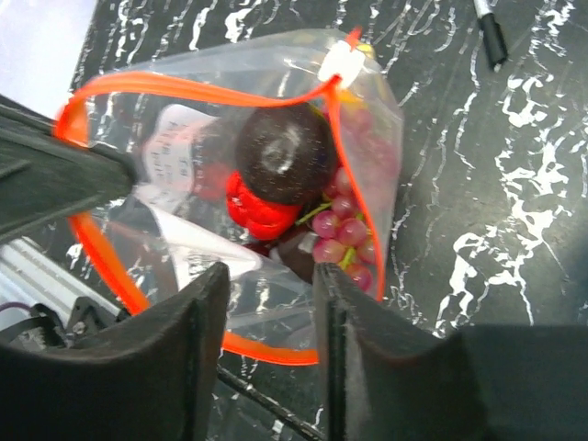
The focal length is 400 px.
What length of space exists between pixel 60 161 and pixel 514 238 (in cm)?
30.7

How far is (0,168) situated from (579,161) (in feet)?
1.160

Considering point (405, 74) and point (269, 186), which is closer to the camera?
point (269, 186)

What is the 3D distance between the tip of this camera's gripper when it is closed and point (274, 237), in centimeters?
14.4

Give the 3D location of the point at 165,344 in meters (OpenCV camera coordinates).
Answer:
(-0.024, 0.023, 0.074)

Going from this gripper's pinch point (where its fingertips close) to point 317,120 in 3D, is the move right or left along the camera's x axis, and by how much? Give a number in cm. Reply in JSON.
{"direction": "right", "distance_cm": 2.2}

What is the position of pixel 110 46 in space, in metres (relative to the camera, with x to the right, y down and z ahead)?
(-0.250, -0.237, 0.540)

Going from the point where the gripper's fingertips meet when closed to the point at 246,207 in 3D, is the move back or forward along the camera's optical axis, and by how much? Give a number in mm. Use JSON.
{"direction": "forward", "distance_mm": 129}

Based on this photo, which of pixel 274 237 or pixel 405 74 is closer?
pixel 274 237

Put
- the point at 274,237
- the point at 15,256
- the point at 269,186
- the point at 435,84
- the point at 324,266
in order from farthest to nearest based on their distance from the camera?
the point at 15,256 → the point at 435,84 → the point at 274,237 → the point at 269,186 → the point at 324,266

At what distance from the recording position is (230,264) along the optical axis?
232 mm

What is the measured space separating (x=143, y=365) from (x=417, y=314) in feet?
1.005

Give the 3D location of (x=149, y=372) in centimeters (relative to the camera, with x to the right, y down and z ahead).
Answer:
(-2.2, 2.4, 6.1)

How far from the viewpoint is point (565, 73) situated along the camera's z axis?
1.001 feet

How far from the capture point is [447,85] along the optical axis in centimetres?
34.2

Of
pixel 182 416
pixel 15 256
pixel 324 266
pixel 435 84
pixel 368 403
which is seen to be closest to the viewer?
pixel 368 403

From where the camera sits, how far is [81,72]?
1.843ft

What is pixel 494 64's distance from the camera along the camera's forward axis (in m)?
0.326

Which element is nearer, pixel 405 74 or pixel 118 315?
pixel 405 74

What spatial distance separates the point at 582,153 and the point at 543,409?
1.099 ft

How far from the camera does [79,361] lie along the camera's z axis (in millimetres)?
44

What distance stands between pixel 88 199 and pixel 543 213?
0.308 metres

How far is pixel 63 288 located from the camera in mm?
535

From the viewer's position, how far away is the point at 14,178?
0.471ft

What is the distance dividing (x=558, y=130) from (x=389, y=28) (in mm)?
171

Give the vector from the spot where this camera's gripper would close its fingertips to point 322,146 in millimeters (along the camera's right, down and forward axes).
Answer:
(25, -61, 82)

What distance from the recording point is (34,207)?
5.90 inches
